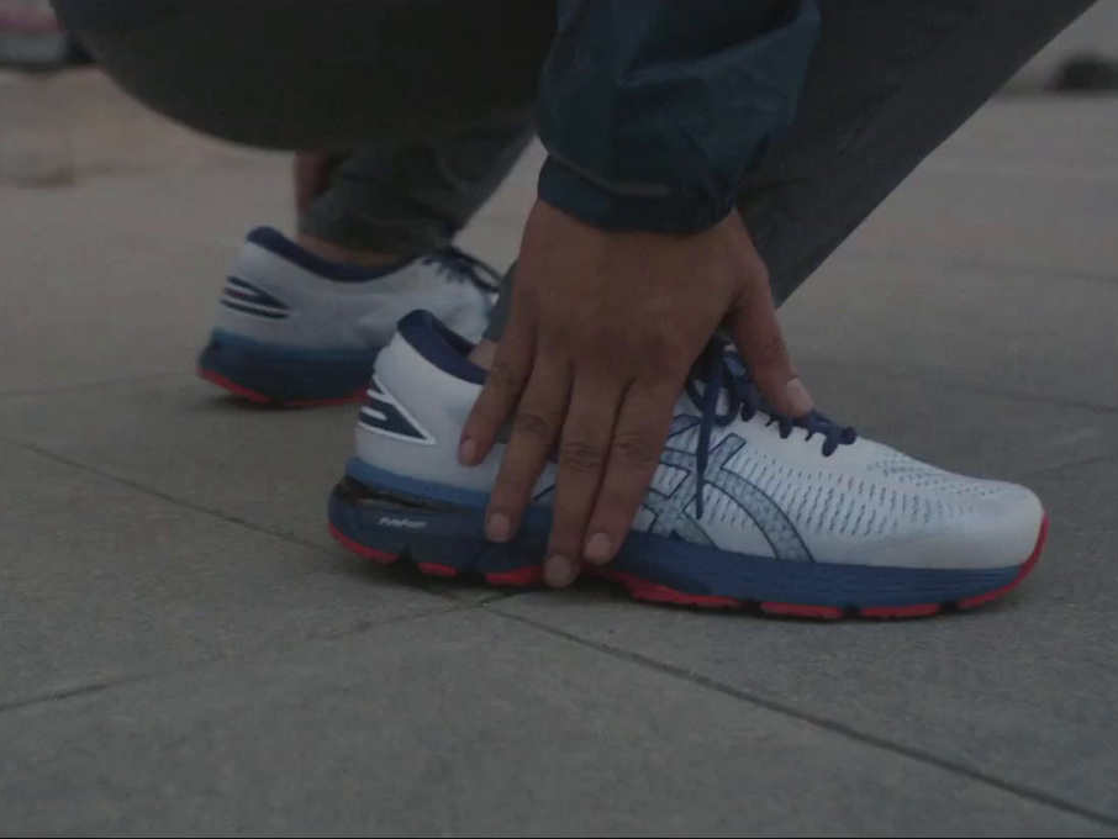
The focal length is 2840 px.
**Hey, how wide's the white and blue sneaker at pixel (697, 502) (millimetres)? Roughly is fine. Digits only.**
108

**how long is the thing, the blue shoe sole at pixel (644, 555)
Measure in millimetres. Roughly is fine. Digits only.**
291

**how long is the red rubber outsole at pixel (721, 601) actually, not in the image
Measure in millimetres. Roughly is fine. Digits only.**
288

